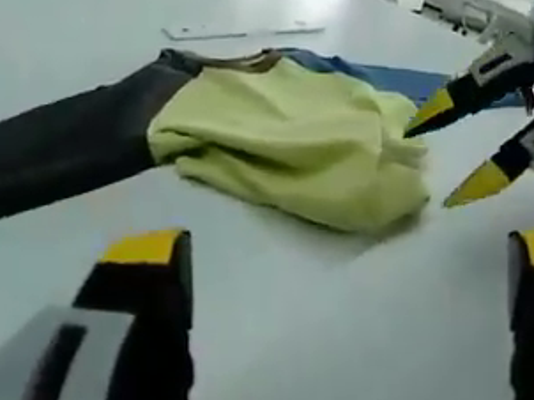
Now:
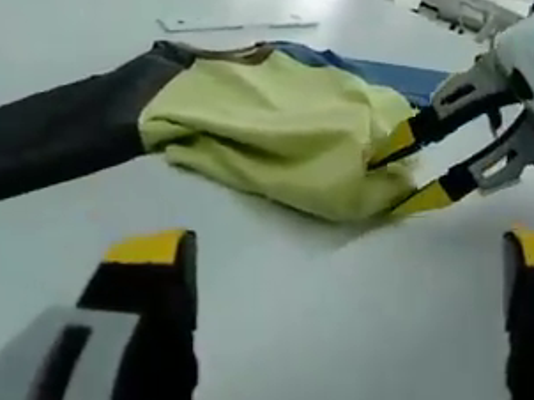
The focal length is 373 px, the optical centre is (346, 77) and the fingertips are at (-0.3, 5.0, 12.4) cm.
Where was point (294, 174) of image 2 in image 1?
[306, 185]
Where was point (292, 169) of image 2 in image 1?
[304, 180]
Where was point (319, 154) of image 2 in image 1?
[330, 165]
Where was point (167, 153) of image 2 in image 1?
[177, 165]
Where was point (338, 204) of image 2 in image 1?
[351, 214]
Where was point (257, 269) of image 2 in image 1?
[271, 282]
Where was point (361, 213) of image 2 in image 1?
[375, 222]
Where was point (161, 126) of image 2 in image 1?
[170, 138]
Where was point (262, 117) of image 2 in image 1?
[272, 127]
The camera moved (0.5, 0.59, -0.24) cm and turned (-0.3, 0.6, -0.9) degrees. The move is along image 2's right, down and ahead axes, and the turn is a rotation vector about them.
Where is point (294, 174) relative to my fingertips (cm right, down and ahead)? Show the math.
Same point in image 1: (306, 185)
Lens distortion: small
Corrected for the turn = (306, 185) rotated by (0.3, -0.6, 0.9) degrees = (300, 182)
Disparity in y = 182 - 174 = 8 px, too small to triangulate
Estimated depth ≈ 26.4 cm
Right of the camera ≈ -3.8 cm
Down from the camera ≈ 7.0 cm
From the fingertips = (right, down, depth) - fingertips = (-3.8, 7.0, 26.4) - (-0.3, 5.0, 12.4) = (-3.5, 2.0, 14.0) cm
Would the fingertips close on that exact spot? no
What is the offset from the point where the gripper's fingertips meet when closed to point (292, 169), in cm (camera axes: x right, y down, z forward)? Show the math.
Same point in image 1: (304, 180)
Lens distortion: small
Corrected for the turn = (304, 180) rotated by (0.3, -0.6, 0.9) degrees = (299, 177)
Disparity in y = 177 - 169 = 8 px, too small to triangulate
Estimated depth ≈ 26.7 cm
Right of the camera ≈ -4.0 cm
Down from the camera ≈ 6.7 cm
From the fingertips = (right, down, depth) - fingertips = (-4.0, 6.7, 26.7) - (-0.3, 5.0, 12.4) = (-3.7, 1.7, 14.3) cm
Would the fingertips close on that exact spot? no
